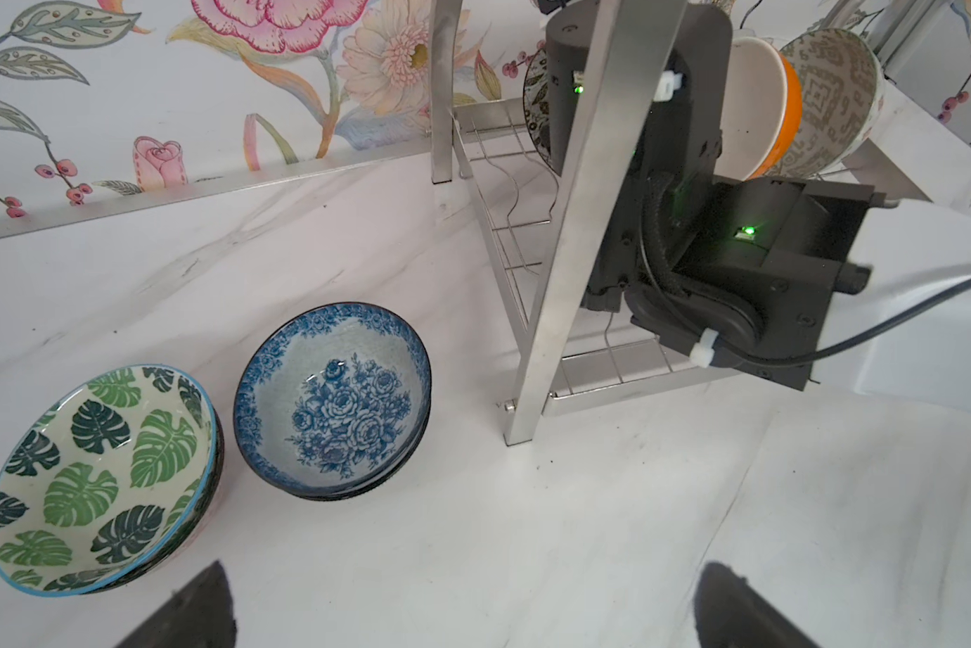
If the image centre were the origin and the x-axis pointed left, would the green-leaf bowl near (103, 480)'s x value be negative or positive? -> positive
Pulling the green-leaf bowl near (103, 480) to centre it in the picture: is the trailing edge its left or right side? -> left
